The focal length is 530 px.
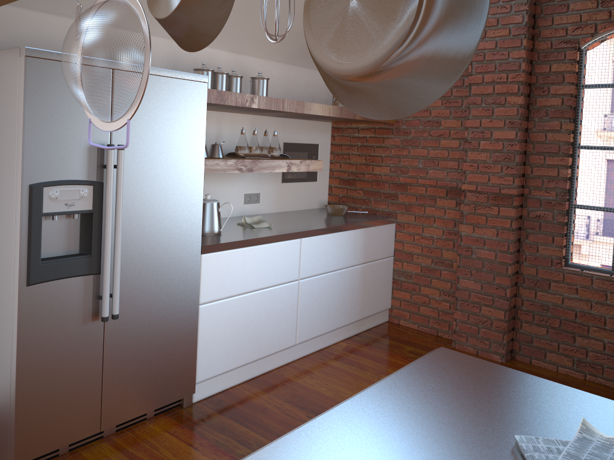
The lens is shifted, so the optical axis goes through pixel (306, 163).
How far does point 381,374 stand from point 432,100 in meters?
3.10

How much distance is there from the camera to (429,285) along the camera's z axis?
4140mm

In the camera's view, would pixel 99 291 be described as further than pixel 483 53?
No

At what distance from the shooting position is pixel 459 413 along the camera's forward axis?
1089 millimetres

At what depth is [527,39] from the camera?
11.6 feet

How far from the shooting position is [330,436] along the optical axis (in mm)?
981

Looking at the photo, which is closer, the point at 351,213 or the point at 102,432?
the point at 102,432

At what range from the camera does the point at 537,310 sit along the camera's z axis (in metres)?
3.60

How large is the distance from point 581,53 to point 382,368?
8.04 ft

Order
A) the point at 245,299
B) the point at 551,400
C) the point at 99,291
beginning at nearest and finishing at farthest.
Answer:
1. the point at 551,400
2. the point at 99,291
3. the point at 245,299

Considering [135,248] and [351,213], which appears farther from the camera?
[351,213]

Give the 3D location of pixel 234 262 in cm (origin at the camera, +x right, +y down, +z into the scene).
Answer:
(-41, 56, 300)

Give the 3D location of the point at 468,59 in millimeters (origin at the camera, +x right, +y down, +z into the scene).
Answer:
(175, -113, 570)

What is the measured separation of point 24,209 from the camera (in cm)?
211

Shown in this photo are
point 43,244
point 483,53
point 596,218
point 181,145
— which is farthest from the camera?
point 596,218

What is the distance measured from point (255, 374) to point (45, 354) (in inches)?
53.5

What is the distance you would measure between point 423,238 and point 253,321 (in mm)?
1634

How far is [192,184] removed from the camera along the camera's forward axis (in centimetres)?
273

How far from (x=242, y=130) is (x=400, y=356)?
189 cm

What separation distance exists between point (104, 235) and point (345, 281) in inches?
77.9

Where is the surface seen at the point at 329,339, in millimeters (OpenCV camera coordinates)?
(160, 1257, 3759)

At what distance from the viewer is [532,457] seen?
0.92 metres

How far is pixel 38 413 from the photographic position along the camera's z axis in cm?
220
